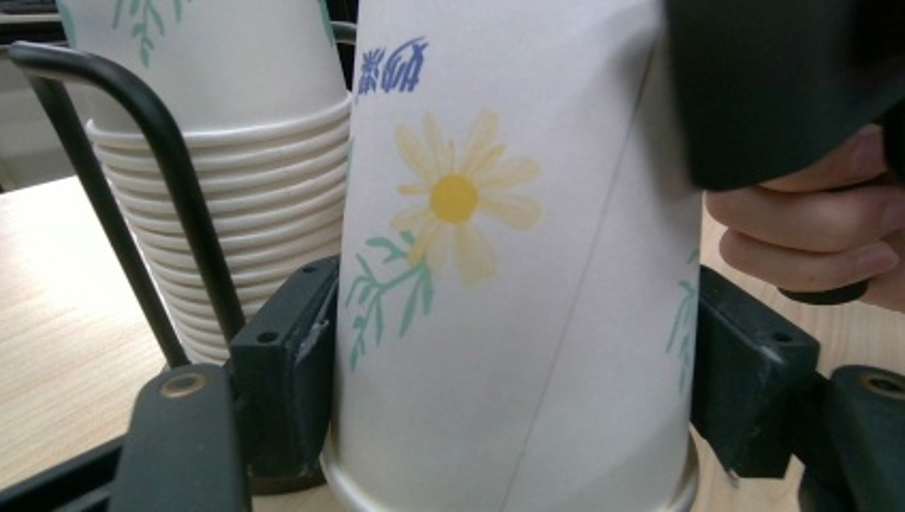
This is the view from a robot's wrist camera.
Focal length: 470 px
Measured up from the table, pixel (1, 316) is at 0 mm.
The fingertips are 78 mm off the table.
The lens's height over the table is 140 mm.
